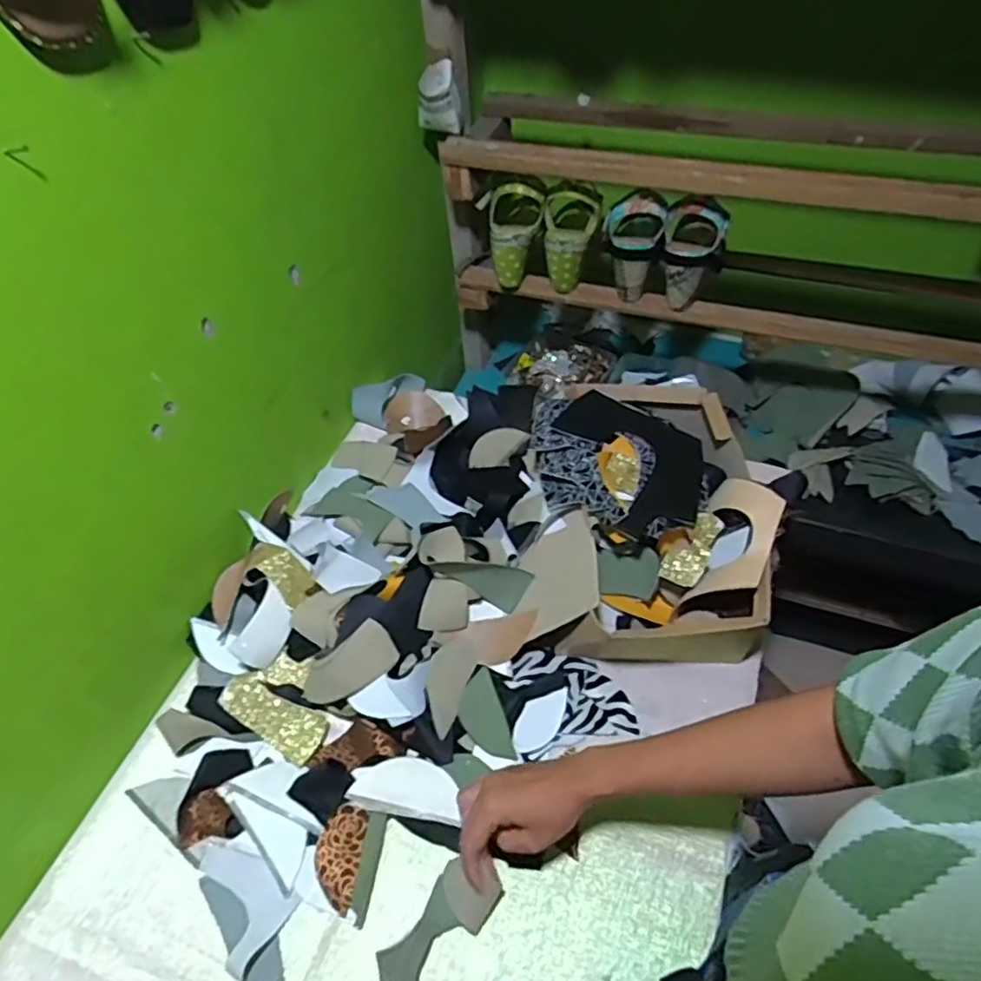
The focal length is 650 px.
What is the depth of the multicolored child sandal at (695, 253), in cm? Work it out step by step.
Endpoints: (705, 196), (675, 311)
True size ≈ 16.4 cm
Apparent size = √((705 − 675)² + (311 − 196)²) = 119 px
Depth = focal length × true size ÷ apparent size = 650 × 16.4 ÷ 119 = 89.6 cm
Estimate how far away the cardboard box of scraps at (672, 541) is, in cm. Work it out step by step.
Endpoints: (657, 384), (657, 662)
True size ≈ 32.2 cm
Apparent size = 662 − 384 = 278 px
Depth = focal length × true size ÷ apparent size = 650 × 32.2 ÷ 278 = 75.3 cm
